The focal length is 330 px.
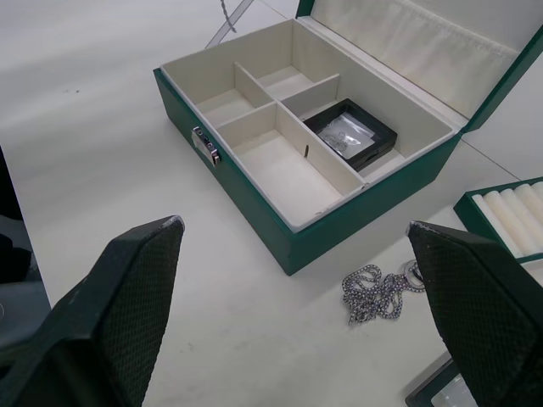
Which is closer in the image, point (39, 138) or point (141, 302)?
point (141, 302)

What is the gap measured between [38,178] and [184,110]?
15.8 centimetres

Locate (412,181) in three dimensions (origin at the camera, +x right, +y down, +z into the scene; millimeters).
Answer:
(115, -17, 271)

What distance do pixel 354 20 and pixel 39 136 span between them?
346mm

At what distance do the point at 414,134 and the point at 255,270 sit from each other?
0.612ft

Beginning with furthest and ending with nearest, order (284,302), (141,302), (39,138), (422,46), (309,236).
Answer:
(39,138) > (422,46) > (284,302) > (309,236) > (141,302)

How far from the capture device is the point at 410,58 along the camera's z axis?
296mm

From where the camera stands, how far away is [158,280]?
0.260 feet

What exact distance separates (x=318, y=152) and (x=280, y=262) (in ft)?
0.346

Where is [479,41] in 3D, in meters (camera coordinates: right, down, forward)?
(0.157, -0.122, 0.248)

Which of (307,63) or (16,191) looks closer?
(16,191)

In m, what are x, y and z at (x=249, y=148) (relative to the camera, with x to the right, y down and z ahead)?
(-0.023, -0.052, 0.326)

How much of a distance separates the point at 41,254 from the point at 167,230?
9.43 inches

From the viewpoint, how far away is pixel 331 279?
25.3cm

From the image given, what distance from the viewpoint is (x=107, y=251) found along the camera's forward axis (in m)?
0.071

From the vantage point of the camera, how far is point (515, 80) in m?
0.241

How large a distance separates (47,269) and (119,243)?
0.237 metres

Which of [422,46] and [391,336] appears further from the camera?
[422,46]

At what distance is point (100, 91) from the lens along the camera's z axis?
1.259ft

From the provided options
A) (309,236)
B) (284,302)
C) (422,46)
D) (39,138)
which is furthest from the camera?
(39,138)

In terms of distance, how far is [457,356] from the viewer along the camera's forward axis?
0.078m

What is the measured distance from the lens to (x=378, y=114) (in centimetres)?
32.3

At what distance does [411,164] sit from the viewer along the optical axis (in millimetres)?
246
